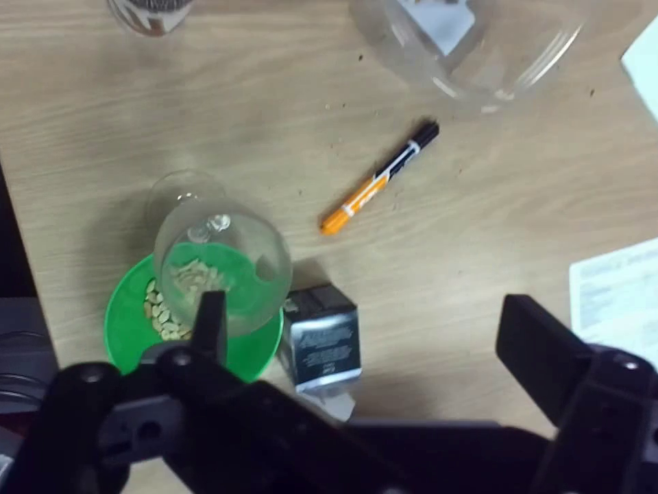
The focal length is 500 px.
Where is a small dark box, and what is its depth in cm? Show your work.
Pixel: (319, 354)
Opposite edges: (314, 287), (322, 386)
Span in the image = √((322 − 314)² + (386 − 287)²) = 99 px
Real span ≈ 9.9 cm
Depth = focal length × real span ÷ span in the image = 500 × 9.9 ÷ 99 = 50.0 cm
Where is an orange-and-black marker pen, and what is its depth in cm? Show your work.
Pixel: (429, 129)
Opposite edges: (324, 234), (436, 122)
Span in the image = √((436 − 324)² + (234 − 122)²) = 158 px
Real span ≈ 16.2 cm
Depth = focal length × real span ÷ span in the image = 500 × 16.2 ÷ 158 = 51.3 cm
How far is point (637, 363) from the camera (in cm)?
11.5
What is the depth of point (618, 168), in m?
0.601
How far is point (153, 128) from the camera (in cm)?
45.8
